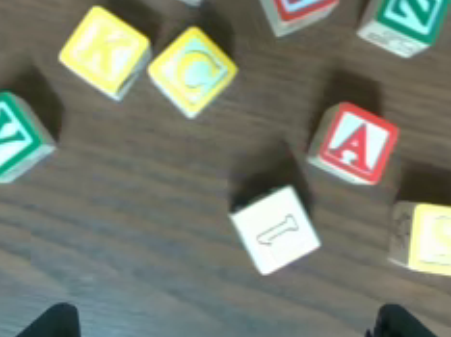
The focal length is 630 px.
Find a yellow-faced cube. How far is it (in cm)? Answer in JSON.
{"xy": [191, 72], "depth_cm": 28.1}
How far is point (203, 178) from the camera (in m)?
0.308
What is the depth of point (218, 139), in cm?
31.0
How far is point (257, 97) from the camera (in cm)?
31.3
